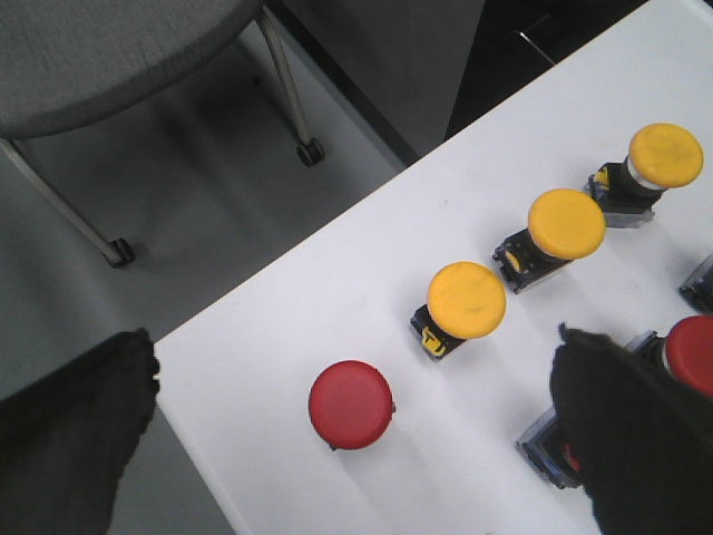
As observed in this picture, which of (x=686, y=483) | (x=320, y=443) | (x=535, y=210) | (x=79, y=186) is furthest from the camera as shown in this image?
(x=79, y=186)

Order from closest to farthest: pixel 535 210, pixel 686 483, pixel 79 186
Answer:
pixel 686 483, pixel 535 210, pixel 79 186

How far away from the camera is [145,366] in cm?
9.5

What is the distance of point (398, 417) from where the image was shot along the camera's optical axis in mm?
314

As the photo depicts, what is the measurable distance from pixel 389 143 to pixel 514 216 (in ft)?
2.814

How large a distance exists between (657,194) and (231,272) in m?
0.908

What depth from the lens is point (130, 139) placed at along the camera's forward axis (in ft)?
3.982

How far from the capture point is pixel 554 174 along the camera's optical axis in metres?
0.368

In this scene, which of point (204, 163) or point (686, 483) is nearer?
point (686, 483)

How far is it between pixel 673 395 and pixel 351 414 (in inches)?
7.23

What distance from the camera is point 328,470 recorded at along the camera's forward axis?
0.999 ft

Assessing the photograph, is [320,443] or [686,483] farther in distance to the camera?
[320,443]

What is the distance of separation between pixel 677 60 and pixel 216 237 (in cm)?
90.9

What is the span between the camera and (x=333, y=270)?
34.5 centimetres

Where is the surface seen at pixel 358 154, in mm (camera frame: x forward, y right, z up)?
(1204, 1, 195)

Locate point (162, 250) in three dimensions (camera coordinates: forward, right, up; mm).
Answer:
(1123, -400, -15)

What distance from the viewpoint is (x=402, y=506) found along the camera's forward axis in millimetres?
298

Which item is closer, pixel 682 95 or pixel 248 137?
pixel 682 95

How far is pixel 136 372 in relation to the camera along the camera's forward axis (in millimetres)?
92

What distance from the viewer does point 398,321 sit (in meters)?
0.334

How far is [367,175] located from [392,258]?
0.855 metres

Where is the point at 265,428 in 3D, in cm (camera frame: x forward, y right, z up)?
(31.2, -5.2, -10.6)

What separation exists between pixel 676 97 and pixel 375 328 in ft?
0.888
